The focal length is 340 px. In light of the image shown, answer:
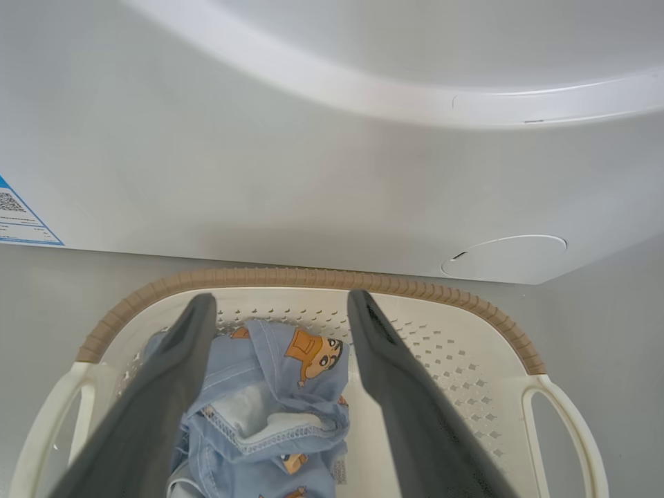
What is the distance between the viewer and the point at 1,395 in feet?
0.79

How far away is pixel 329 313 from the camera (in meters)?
0.26

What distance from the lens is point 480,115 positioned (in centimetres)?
18.2

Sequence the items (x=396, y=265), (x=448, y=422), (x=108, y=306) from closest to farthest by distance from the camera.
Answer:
1. (x=448, y=422)
2. (x=108, y=306)
3. (x=396, y=265)

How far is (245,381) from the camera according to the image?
0.701 ft

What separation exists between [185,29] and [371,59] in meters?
0.08

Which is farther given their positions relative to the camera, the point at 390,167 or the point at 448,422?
the point at 390,167

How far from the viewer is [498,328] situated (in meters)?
0.25

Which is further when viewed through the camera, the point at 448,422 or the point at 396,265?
the point at 396,265

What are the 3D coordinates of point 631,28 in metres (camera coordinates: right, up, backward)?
(0.129, 0.095, -0.154)

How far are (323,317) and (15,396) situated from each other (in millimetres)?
255

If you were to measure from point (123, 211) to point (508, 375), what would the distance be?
0.28 metres

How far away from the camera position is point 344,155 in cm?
18.6

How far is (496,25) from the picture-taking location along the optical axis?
0.15m

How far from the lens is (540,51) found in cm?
16.1

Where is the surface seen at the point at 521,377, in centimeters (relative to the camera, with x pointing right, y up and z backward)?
(12.4, -8.5, -24.3)

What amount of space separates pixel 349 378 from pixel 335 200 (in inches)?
6.97

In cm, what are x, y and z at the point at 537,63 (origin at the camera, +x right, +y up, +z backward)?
(9.5, 8.6, -16.6)

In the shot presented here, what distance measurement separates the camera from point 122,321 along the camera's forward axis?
0.18 m

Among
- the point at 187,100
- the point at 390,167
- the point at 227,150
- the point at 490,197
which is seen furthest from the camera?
the point at 490,197

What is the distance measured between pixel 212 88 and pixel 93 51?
0.04 meters

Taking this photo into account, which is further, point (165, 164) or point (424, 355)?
point (424, 355)

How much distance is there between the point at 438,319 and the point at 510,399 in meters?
0.07
